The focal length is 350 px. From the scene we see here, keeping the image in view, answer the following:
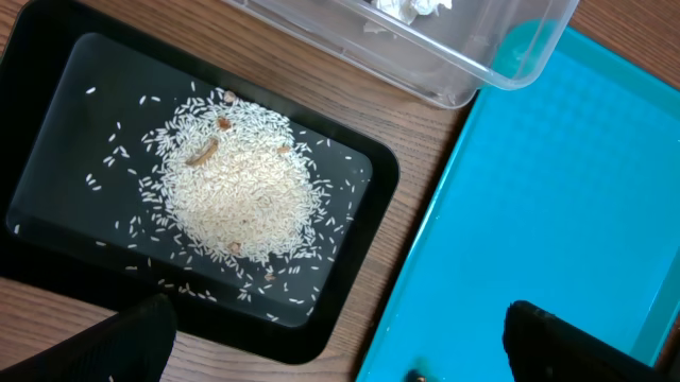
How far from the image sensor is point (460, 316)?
12.95 inches

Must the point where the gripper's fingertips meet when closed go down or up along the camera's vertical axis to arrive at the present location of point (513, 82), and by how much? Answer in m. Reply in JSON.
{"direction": "up", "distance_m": 0.098}

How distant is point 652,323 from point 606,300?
0.202 feet

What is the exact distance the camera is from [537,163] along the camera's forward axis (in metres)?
0.325

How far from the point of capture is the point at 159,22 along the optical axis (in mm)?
260

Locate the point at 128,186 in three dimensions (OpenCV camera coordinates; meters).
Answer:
(-0.166, -0.004, 0.266)

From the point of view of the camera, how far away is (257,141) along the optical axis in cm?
27.8

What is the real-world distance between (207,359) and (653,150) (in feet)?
1.552

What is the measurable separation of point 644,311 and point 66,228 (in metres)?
0.555

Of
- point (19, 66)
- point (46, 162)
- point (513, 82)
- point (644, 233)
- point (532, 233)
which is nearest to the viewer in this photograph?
point (513, 82)

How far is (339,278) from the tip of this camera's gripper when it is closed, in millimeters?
201

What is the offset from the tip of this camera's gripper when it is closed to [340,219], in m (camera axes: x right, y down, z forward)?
(0.000, -0.010, 0.204)

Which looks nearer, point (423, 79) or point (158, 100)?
point (158, 100)

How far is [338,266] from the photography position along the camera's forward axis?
300mm

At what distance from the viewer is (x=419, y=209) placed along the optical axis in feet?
1.028

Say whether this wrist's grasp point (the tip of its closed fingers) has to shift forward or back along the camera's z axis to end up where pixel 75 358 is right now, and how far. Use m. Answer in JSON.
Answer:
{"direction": "back", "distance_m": 0.034}

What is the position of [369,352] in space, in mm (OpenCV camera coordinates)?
(25, 145, 310)

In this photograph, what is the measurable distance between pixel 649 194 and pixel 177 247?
45.6 centimetres

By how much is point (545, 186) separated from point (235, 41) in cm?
30.7

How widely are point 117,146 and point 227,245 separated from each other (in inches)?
4.45

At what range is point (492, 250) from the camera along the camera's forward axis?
32.7 centimetres

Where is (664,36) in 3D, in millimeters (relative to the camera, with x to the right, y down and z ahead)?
(317, -153, 336)

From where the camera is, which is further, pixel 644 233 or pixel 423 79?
pixel 644 233

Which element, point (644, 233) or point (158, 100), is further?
point (644, 233)

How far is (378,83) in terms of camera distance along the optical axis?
0.966 ft

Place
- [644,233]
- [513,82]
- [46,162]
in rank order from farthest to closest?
[644,233] > [46,162] > [513,82]

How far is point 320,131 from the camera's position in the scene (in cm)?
28.7
